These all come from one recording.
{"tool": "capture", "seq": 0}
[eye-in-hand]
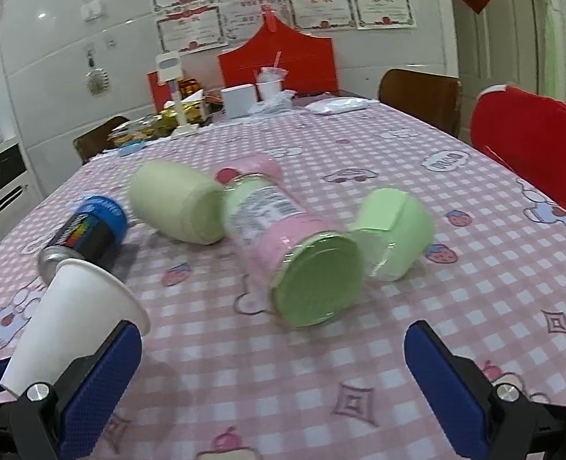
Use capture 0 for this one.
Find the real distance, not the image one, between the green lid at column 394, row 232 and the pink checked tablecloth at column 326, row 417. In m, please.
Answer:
0.124m.
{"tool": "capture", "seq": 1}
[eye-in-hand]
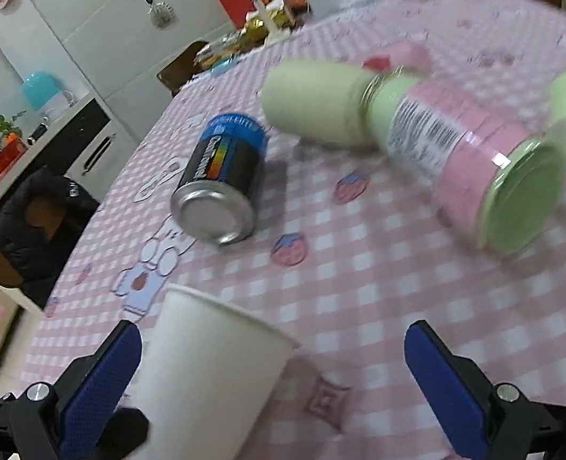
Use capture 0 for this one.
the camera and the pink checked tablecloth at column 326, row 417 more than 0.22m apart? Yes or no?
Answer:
No.
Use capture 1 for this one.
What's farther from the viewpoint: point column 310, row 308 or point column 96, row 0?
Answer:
Point column 96, row 0.
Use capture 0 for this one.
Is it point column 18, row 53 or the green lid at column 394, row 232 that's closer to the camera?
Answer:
The green lid at column 394, row 232.
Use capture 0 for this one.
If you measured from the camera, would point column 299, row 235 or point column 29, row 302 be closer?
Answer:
Point column 299, row 235.
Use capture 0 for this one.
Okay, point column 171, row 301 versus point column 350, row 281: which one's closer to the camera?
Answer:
Point column 350, row 281.
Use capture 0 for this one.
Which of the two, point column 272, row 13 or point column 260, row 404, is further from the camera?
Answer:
Point column 272, row 13.
